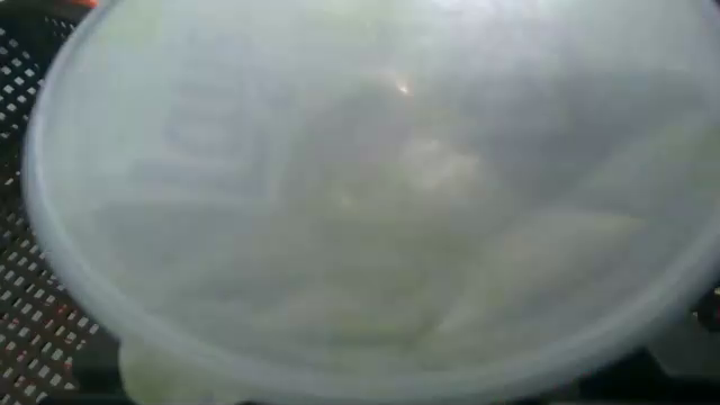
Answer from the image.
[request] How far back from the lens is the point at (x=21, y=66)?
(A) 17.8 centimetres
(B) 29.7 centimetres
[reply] B
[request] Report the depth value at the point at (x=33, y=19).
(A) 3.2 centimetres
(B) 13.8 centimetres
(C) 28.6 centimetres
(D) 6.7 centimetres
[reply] C
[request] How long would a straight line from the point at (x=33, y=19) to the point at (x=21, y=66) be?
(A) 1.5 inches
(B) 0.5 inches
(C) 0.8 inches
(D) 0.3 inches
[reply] A
